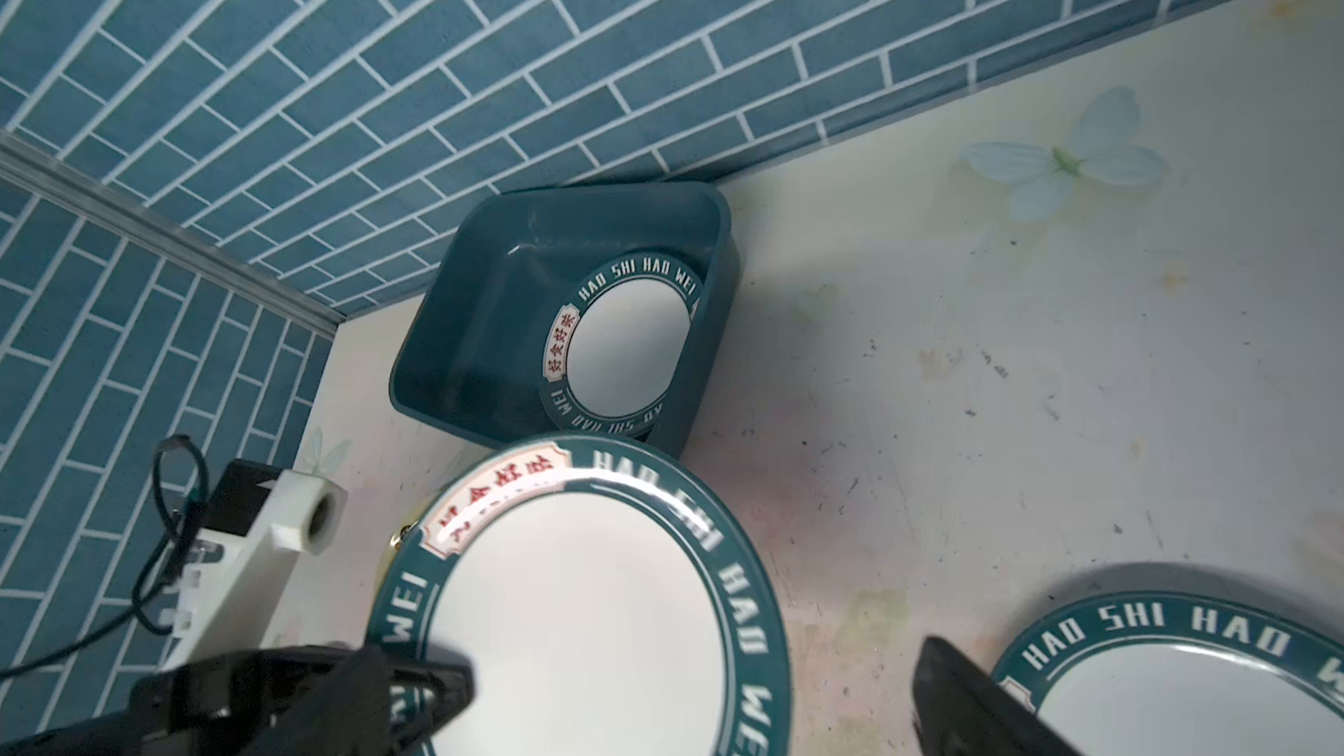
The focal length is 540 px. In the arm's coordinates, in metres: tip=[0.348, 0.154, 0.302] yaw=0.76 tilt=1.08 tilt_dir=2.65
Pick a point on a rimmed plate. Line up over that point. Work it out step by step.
Rimmed plate: at (578, 574)
Where the gripper would land: (888, 689)
Gap right in the picture ≈ -0.094 m
Gap up in the picture ≈ 0.038 m
Picture right, in the arm's axes = (cos(yaw), sin(yaw)) = (cos(0.76), sin(0.76)) = (0.725, 0.689)
Picture up, in the arm's axes = (-sin(yaw), cos(yaw)) = (-0.689, 0.725)
Move = gap right × picture right + gap up × picture up = -0.094 × (0.725, 0.689) + 0.038 × (-0.689, 0.725) = (-0.094, -0.037) m
New position = tip + move = (0.348, 0.154) + (-0.094, -0.037) = (0.254, 0.117) m
Length of the move = √((-0.094)² + (-0.037)²) = 0.101 m
Lined up before the move (within 0.02 m)? 0.101 ≥ 0.02, so no
